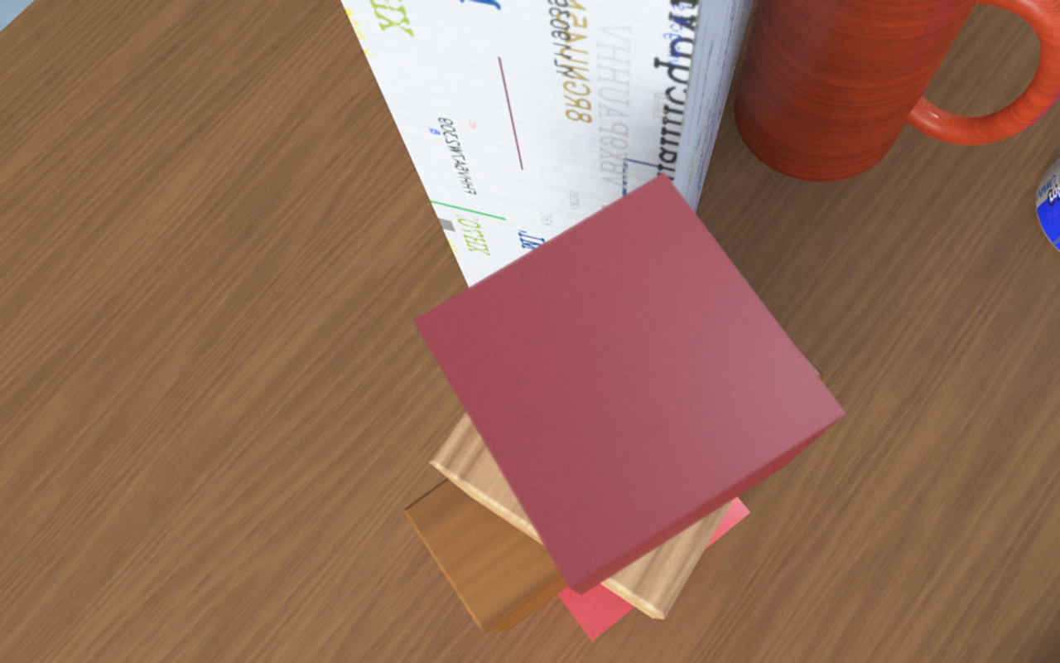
I need the actual distance from the point at [230, 266] to the block near [626, 381], not the on-screen one.
(A) 14.3 centimetres
(B) 28.1 centimetres
=> (B)
What distance is the block near [626, 381] from the camera at?
(A) 3.1 centimetres
(B) 7.1 centimetres
(C) 4.7 centimetres
(D) 10.7 centimetres
=> (D)
Could you estimate how far the point at [959, 12] is from the camera?
(A) 43.7 centimetres
(B) 25.0 centimetres
=> (B)
How much greater is the camera distance to the point at [230, 266] than to the point at [847, 549]?
(A) 22.0 centimetres
(B) 5.7 centimetres
(C) 11.2 centimetres
=> (B)
